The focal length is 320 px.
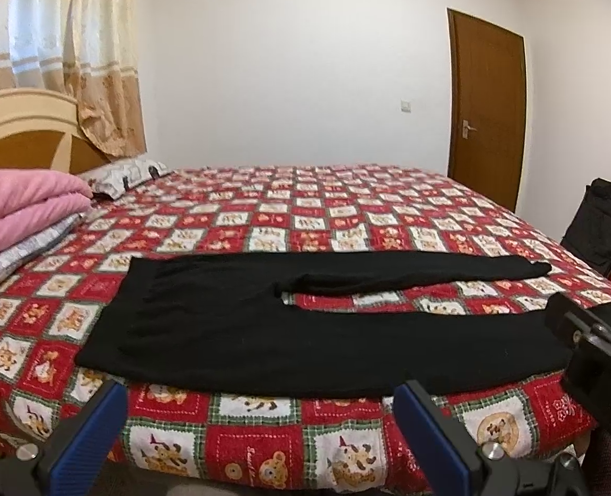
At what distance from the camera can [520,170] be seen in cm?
260.8

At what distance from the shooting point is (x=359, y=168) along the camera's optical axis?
66.27 inches

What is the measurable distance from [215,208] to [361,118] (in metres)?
1.94

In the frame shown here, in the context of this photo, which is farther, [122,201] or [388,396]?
[122,201]

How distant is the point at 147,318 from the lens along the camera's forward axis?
0.39 meters

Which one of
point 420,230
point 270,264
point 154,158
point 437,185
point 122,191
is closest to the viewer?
point 270,264

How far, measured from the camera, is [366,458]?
24.4 centimetres

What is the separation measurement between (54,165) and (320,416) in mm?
1464

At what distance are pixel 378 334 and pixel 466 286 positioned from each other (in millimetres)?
230

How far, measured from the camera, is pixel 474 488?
2.23 inches

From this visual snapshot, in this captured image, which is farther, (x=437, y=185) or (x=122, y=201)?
(x=437, y=185)

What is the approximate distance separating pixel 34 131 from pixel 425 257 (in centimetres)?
144.6

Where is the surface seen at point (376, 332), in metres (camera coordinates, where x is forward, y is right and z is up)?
(0.376, 0.089, -0.101)

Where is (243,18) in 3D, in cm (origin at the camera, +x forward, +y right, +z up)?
(200.0, -39.1, 183.2)

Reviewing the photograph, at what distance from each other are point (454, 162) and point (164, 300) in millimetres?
2807

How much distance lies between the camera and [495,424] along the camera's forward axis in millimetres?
254

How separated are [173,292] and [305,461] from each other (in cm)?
31.2

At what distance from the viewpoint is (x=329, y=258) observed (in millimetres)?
586

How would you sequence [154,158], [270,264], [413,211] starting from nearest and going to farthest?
[270,264] < [413,211] < [154,158]

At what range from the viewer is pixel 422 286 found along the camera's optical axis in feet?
1.67

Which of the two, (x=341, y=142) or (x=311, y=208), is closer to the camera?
(x=311, y=208)

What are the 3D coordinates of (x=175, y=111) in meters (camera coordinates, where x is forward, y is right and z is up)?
(2.188, -0.961, 1.102)

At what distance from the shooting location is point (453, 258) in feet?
2.01
